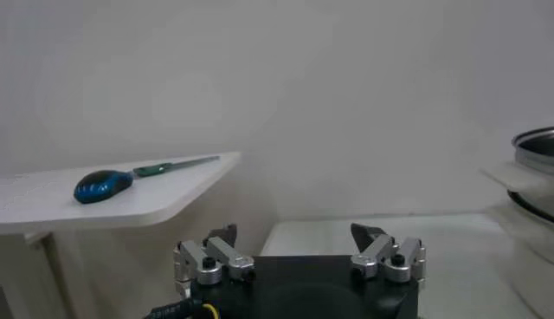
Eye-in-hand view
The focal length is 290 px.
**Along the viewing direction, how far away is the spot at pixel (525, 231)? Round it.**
33 cm

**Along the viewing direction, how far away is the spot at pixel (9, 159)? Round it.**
84 cm

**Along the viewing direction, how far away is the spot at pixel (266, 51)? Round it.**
64 cm

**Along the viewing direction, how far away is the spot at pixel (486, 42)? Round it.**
57 cm

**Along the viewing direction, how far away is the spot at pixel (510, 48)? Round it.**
57 cm

